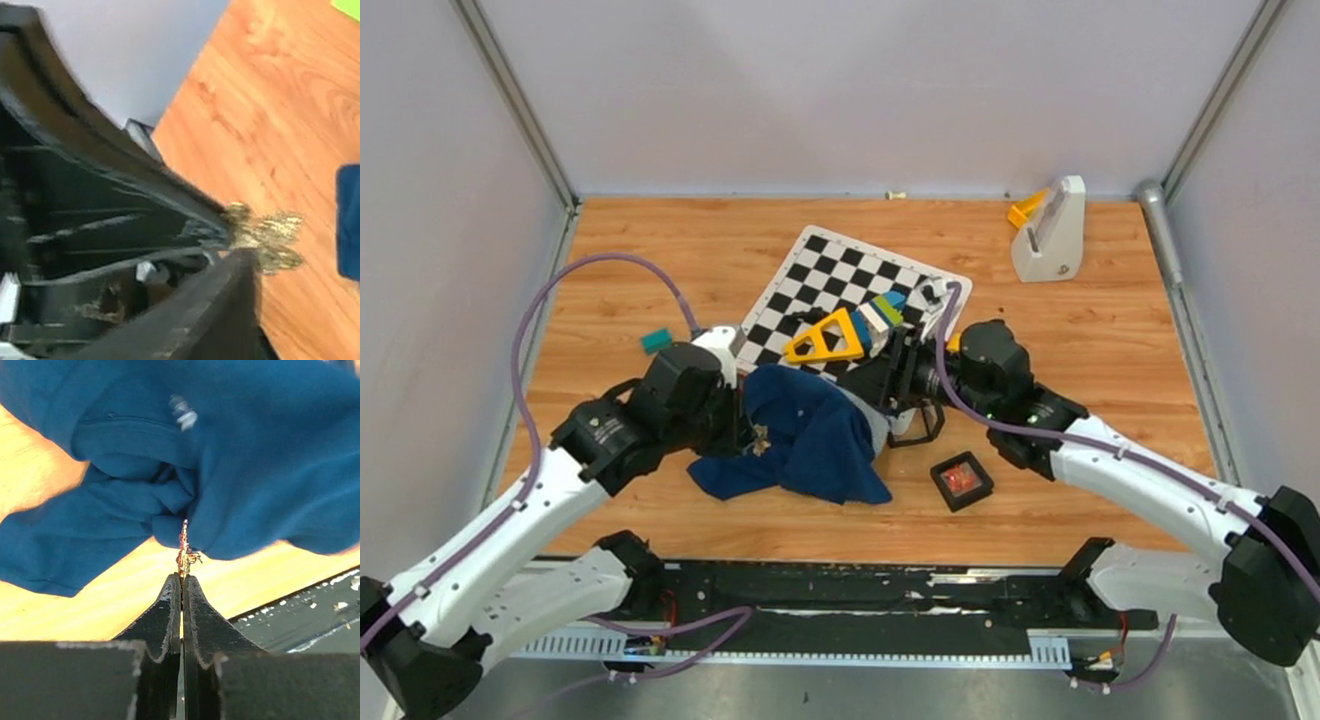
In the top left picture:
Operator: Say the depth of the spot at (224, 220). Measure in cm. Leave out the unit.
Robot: 28.0
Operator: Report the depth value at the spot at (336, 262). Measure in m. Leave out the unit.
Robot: 0.443
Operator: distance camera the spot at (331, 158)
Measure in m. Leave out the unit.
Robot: 0.479
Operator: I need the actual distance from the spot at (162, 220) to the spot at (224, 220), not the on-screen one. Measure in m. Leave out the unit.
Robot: 0.026
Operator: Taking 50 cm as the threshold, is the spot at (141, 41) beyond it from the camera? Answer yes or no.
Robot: yes
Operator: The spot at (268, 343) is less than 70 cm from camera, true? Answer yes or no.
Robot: yes
